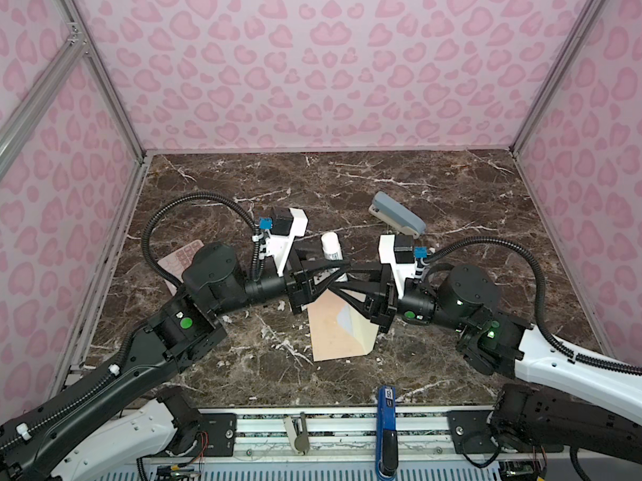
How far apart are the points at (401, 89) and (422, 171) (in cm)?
25.0
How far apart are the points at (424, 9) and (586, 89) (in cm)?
43.6
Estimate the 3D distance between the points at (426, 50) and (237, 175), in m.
0.625
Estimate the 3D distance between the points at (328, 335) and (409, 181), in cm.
50.8
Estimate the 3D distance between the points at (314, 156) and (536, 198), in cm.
66.9
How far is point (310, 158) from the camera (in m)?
1.213
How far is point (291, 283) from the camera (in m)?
0.532
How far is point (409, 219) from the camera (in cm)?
101.2
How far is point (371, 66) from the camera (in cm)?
106.0
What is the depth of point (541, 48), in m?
1.013
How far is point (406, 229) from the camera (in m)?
1.017
